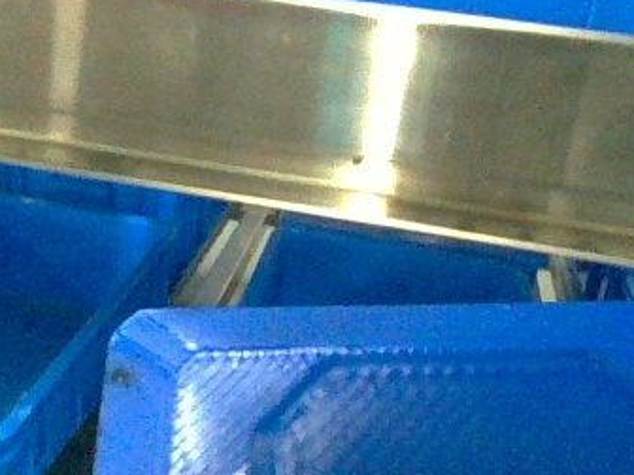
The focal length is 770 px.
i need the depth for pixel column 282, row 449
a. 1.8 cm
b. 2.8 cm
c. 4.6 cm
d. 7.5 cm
d

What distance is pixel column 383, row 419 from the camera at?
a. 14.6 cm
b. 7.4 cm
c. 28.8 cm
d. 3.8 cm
b

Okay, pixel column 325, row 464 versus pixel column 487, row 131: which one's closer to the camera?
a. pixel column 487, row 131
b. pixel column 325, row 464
b

